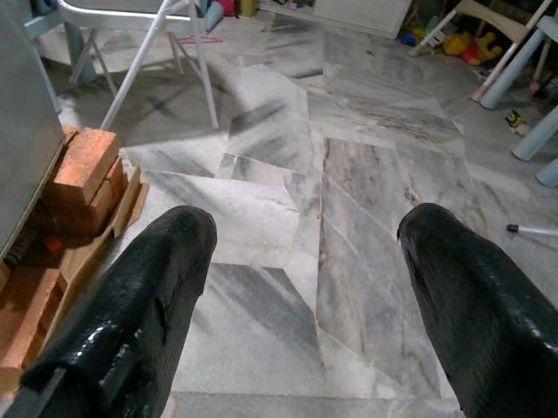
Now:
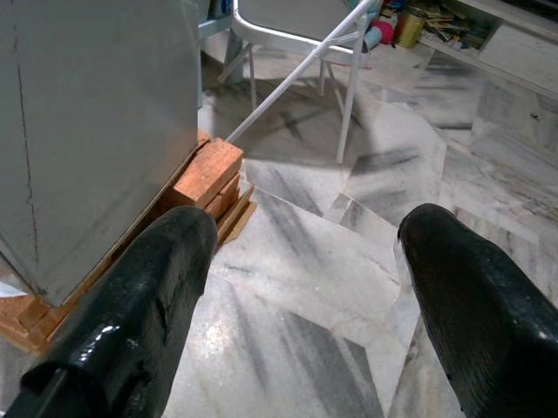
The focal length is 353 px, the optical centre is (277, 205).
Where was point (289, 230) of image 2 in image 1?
[188, 197]
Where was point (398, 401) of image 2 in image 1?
[320, 298]
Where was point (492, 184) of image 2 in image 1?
[350, 112]
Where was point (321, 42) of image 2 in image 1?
[157, 14]
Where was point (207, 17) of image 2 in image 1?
[33, 14]
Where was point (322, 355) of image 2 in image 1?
[248, 287]
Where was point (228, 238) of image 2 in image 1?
[131, 220]
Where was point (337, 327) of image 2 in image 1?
[255, 261]
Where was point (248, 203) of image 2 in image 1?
[141, 185]
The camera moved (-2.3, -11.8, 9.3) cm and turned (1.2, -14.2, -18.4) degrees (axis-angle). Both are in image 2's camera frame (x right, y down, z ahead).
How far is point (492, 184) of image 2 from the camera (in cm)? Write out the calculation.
Match in image 1: (350, 112)
Lens distortion: small
With the camera's turn undone = (350, 112) rotated by (-1.2, 14.2, 18.4) degrees = (474, 156)
Disparity in y = 156 − 184 = -28 px
Pixels from centre = 156 − 205 = -49 px
Depth = (focal length × move down − pixels from centre × move ahead) ÷ disparity = (353 × (-11.8) − (-49) × 9.3) ÷ (-28) = (-4165.4 − (-455.7)) ÷ (-28) = -3709.7 ÷ (-28) = 132.5 cm
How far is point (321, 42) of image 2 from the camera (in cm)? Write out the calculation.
Match in image 1: (157, 14)
Lens distortion: small
With the camera's turn undone = (157, 14) rotated by (-1.2, 14.2, 18.4) degrees = (309, 16)
Disparity in y = 16 − 42 = -26 px
Pixels from centre = 16 − 205 = -189 px
Depth = (focal length × move down − pixels from centre × move ahead) ÷ disparity = (353 × (-11.8) − (-189) × 9.3) ÷ (-26) = (-4165.4 − (-1757.7)) ÷ (-26) = -2407.7 ÷ (-26) = 92.6 cm
